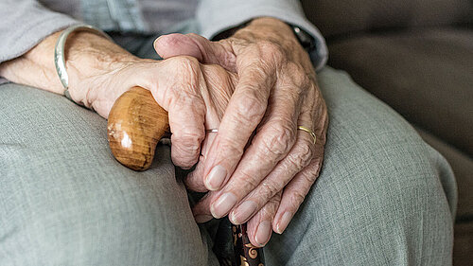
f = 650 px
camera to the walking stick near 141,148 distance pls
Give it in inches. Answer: approx. 17.9 inches
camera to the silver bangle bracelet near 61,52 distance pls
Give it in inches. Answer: approx. 21.7 inches
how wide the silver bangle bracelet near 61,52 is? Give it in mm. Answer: approx. 63 millimetres
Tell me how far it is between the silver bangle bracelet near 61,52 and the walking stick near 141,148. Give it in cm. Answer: approx. 14.8 centimetres
